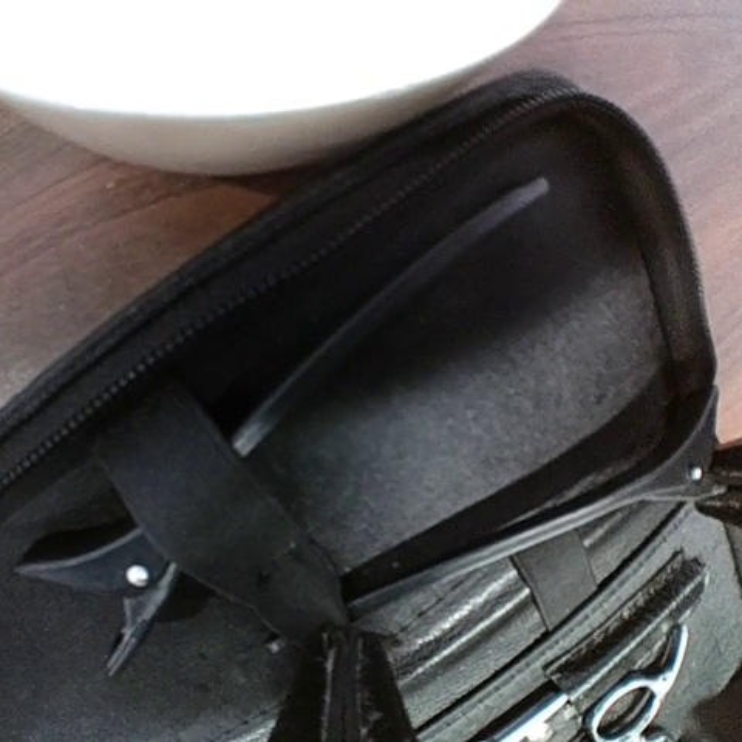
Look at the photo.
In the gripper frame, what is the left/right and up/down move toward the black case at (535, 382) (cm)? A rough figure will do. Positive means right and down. (4, -4)
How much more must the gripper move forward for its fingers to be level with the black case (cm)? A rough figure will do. 4
